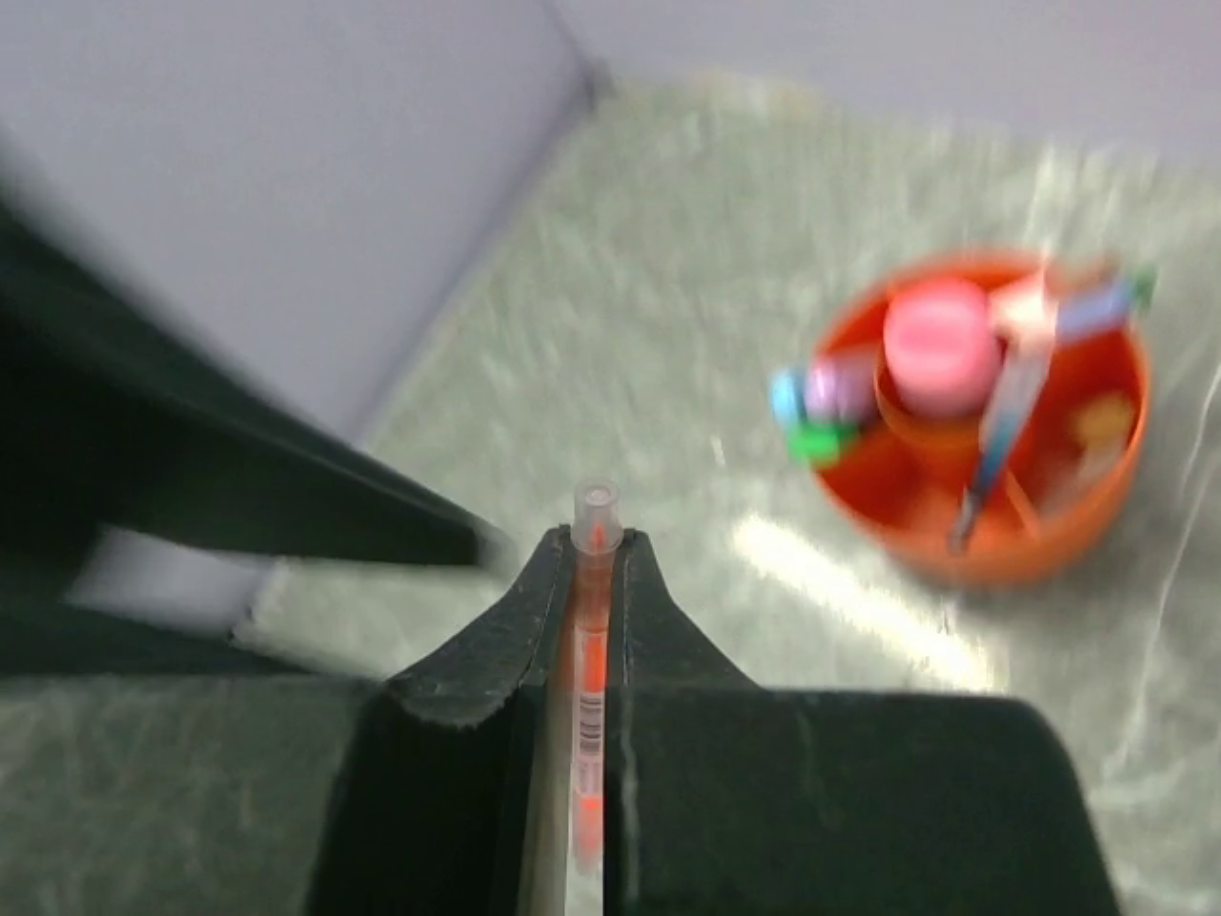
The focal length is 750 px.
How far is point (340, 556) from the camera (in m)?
0.147
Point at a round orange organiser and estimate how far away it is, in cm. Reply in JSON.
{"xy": [901, 478], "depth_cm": 39.2}
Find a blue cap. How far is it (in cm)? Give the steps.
Location: (790, 380)
Edge pixels: (787, 369), (787, 428)
Apparent span = 428 - 369 = 59 px
Actual span ~ 2.9 cm
Depth = focal length * actual span / apparent span = 750 * 2.9 / 59 = 36.9 cm
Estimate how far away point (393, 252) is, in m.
0.695
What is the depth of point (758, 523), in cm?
47.7
